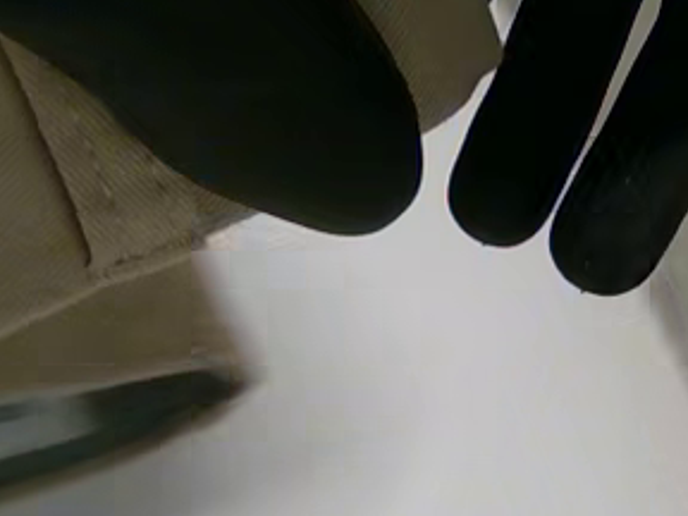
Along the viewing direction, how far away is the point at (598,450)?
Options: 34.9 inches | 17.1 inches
17.1 inches
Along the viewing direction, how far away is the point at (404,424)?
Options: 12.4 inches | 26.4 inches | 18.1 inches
12.4 inches
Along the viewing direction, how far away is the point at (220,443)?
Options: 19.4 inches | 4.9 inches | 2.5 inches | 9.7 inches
9.7 inches
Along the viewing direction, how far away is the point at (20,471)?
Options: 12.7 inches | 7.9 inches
7.9 inches
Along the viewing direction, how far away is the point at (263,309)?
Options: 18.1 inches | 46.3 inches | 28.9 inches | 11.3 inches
11.3 inches
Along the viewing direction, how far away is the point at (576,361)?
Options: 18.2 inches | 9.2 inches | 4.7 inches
18.2 inches
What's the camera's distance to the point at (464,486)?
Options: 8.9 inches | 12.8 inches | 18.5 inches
12.8 inches
